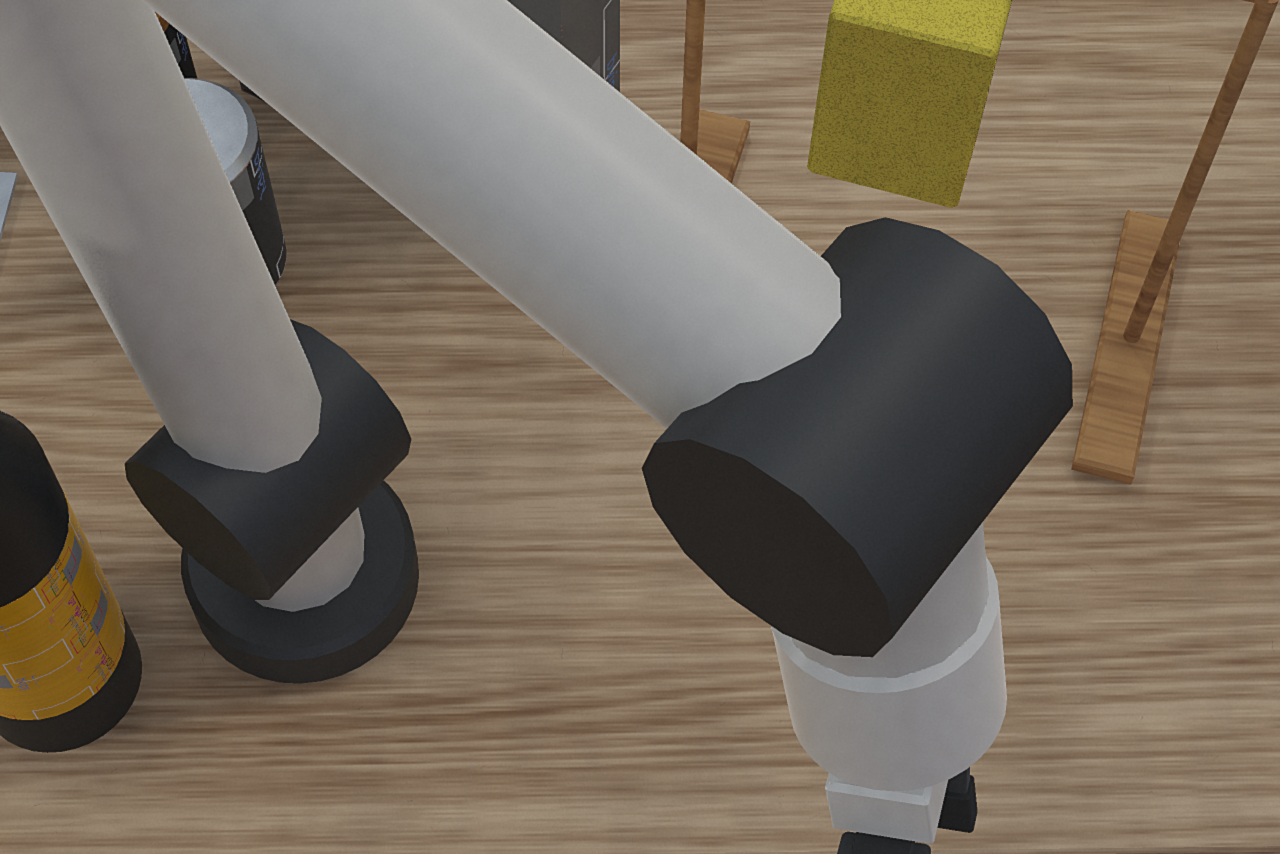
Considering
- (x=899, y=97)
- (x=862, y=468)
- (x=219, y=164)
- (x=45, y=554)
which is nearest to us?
(x=862, y=468)

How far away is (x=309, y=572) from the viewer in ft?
3.005

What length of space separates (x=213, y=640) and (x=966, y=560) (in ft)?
1.566

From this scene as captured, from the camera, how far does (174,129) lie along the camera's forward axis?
2.331ft

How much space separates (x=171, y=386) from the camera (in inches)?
31.38

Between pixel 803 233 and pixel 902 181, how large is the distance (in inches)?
6.52

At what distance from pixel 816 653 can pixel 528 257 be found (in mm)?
150

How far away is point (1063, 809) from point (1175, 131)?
403mm

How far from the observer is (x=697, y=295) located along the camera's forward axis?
54.0 cm

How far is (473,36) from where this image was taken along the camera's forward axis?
544 millimetres

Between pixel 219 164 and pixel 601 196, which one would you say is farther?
pixel 219 164

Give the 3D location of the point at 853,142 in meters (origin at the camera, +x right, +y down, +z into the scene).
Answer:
(0.096, -0.127, 0.921)

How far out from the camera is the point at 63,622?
858 millimetres

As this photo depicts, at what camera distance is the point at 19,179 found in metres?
1.109

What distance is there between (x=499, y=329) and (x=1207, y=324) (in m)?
0.368

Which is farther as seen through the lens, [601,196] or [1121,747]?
[1121,747]

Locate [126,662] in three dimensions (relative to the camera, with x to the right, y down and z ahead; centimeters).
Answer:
(-23.4, 10.7, 93.8)

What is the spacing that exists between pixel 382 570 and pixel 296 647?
5.4 cm

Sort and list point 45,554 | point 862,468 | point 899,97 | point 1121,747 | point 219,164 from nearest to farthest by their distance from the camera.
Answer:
point 862,468
point 219,164
point 45,554
point 899,97
point 1121,747

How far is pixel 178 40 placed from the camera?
103.3 centimetres

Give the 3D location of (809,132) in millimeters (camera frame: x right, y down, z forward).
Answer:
(93, -162, 1131)

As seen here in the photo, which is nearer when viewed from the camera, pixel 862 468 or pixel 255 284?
pixel 862 468

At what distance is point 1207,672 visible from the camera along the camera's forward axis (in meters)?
0.972
